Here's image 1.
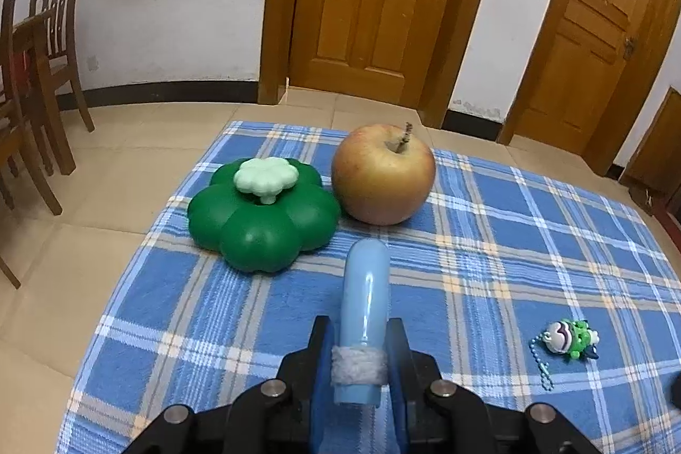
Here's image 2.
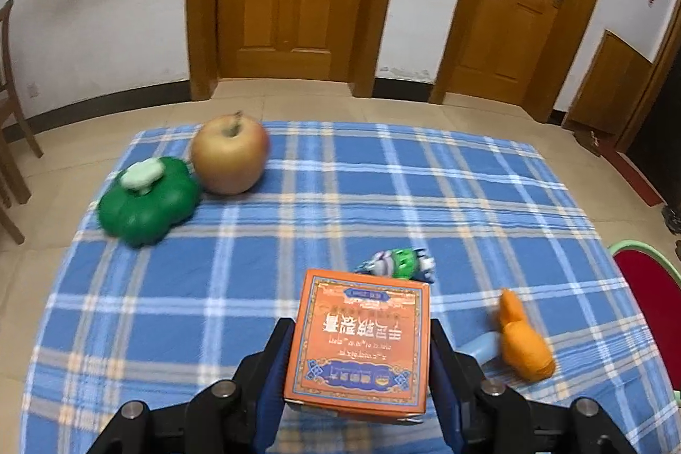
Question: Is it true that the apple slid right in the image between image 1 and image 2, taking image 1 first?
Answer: no

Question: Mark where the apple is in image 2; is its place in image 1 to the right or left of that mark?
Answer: right

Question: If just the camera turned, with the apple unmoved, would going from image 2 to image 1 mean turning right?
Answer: no

